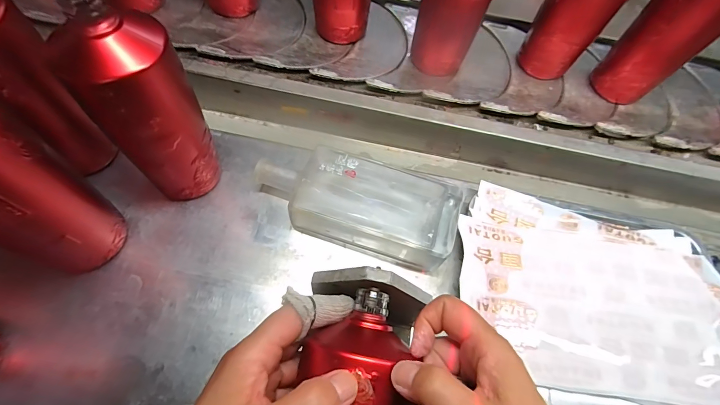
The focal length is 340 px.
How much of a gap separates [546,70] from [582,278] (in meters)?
0.29

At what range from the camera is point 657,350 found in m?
0.35

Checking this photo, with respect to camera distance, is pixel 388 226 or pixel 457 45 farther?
pixel 457 45

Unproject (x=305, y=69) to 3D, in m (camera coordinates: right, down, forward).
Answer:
(-0.073, -0.180, 0.465)

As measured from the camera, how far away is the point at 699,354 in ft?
1.17

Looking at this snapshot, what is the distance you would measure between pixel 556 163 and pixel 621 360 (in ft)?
0.76

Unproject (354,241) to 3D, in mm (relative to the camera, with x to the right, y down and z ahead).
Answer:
(-6, 42, 370)

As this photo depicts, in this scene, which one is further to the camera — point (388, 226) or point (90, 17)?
point (388, 226)

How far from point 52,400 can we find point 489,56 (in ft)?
2.08

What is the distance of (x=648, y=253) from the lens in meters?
0.41

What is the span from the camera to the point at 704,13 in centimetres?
37.8

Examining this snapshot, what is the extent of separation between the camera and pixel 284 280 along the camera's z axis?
0.37 meters

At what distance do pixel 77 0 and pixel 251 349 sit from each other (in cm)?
26.4

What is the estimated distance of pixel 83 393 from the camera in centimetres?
30.1

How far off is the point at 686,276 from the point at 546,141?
217 millimetres

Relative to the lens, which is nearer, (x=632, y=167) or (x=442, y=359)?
(x=442, y=359)

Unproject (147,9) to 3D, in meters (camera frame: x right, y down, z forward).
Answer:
(-0.306, -0.278, 0.496)

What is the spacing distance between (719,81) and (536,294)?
0.48 meters

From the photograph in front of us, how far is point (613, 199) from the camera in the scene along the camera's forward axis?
0.50 m

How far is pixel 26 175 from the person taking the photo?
0.24 meters

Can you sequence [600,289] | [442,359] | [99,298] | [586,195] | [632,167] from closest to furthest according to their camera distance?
[442,359], [99,298], [600,289], [632,167], [586,195]

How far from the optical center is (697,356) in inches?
13.99

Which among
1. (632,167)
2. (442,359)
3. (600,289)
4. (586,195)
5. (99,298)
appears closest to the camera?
(442,359)
